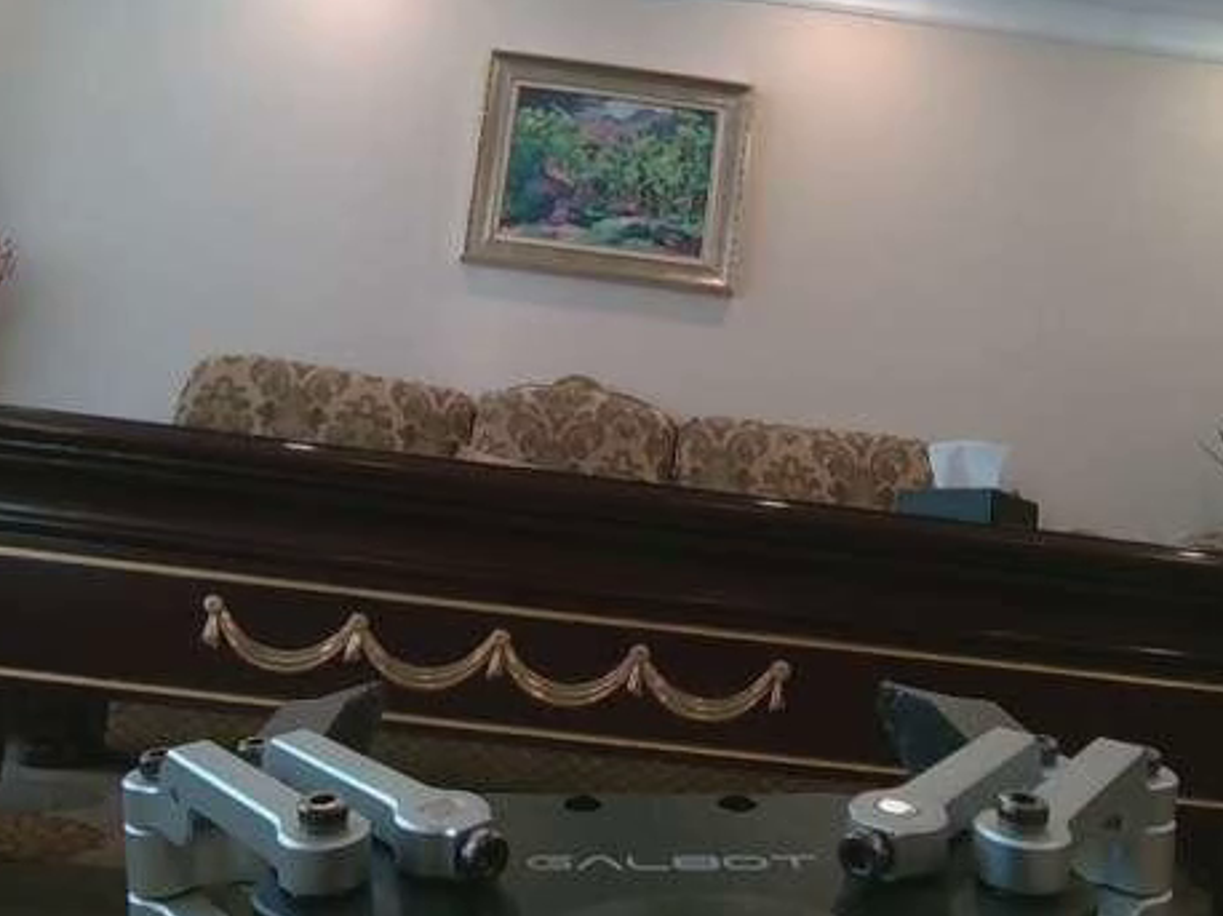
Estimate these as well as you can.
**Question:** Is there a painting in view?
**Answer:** yes

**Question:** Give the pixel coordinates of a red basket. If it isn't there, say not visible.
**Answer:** not visible

